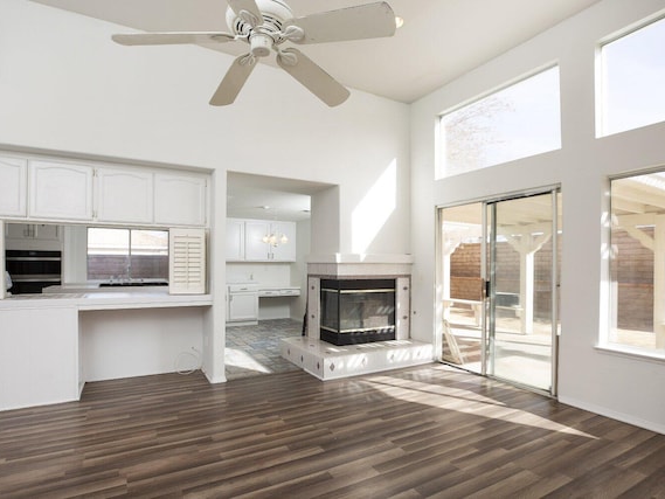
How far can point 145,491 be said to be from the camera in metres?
2.18

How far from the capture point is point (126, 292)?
14.0ft

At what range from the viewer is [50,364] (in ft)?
11.3

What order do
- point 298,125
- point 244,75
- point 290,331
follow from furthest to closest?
point 290,331 > point 298,125 > point 244,75

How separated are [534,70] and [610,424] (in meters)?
3.42

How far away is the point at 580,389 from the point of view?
11.7 ft

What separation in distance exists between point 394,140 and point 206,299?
3.31 metres

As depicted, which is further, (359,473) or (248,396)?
(248,396)

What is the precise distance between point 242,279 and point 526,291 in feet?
19.9

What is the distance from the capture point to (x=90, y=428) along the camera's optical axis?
2995 millimetres

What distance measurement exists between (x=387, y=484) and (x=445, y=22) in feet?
12.9

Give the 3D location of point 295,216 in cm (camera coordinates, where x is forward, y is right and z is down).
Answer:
(865, -84, -73)

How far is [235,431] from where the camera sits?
2963mm

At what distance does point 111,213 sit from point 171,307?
1245 mm

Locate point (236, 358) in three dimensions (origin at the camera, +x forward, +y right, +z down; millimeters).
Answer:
(5158, -1283, 1451)

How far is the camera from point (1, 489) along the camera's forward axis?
2.19 metres

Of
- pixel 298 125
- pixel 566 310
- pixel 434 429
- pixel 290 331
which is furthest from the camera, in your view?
pixel 290 331

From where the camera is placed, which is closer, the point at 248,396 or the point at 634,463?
the point at 634,463

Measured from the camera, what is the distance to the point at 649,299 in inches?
129

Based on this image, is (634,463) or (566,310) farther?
(566,310)

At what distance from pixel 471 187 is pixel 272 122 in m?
2.49

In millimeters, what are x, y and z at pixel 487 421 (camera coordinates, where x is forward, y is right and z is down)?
(3226, 1287, 1424)

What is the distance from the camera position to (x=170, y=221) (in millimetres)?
4168
